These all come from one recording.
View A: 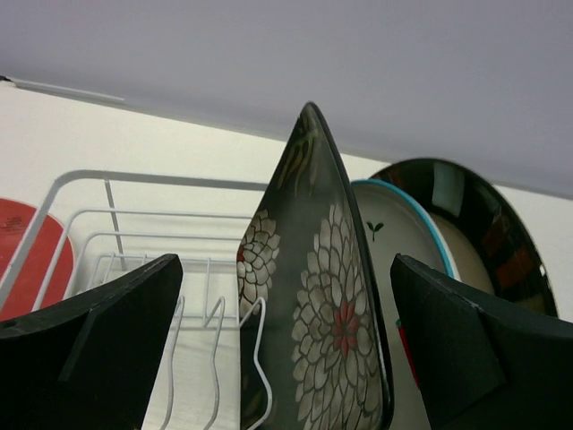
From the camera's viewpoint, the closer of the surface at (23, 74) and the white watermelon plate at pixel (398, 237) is the white watermelon plate at pixel (398, 237).
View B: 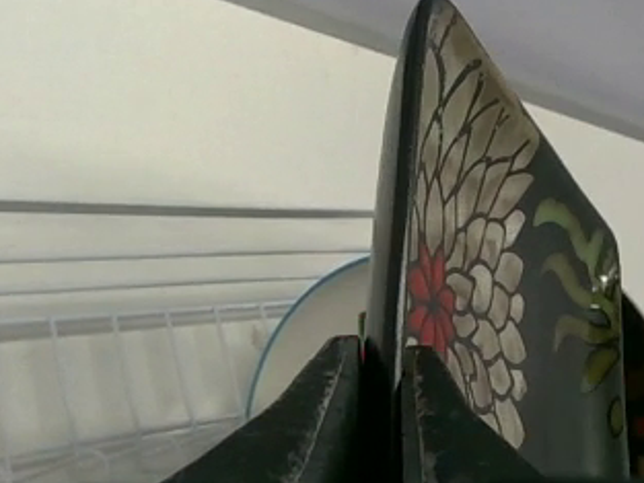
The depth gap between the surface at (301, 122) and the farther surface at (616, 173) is 24.0 cm.
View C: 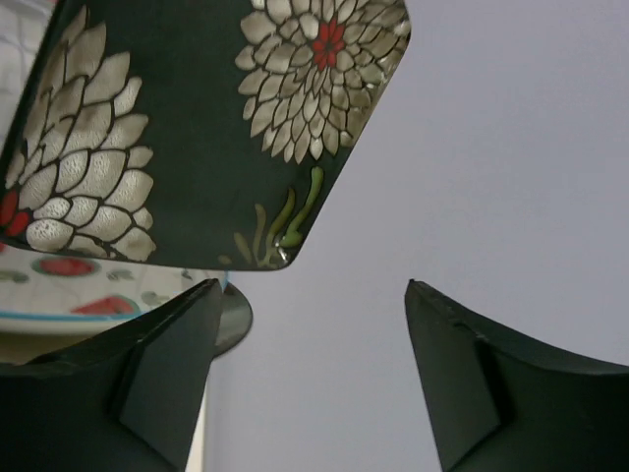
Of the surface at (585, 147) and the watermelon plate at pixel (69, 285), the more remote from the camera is the surface at (585, 147).
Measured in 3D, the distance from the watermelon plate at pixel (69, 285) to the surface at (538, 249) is 53.0 cm.
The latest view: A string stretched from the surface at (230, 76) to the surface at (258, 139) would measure 4.4 cm.
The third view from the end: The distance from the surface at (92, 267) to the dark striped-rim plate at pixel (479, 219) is 33.6 cm.
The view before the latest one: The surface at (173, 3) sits 55.9 cm from the camera.
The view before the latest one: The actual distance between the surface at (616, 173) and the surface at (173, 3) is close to 49.2 cm.
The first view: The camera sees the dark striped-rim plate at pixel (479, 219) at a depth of 18.4 cm.
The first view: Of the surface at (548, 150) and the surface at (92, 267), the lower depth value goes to the surface at (92, 267).
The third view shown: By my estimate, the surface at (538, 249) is 51.3 cm from the camera.
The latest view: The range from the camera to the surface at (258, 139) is 23.8 cm.
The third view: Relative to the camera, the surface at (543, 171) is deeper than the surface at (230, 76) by 31.1 cm.
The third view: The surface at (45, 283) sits 21.5 cm from the camera.
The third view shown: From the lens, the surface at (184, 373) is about 10.9 cm away.
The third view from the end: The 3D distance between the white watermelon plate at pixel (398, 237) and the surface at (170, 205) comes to 29.7 cm.
